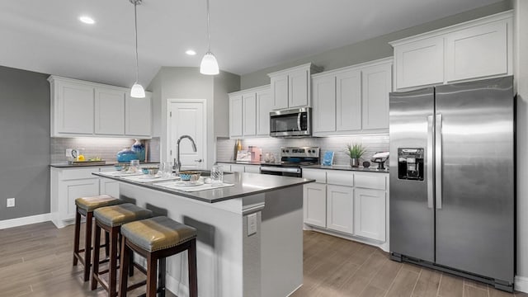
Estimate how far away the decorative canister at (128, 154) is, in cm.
491.4
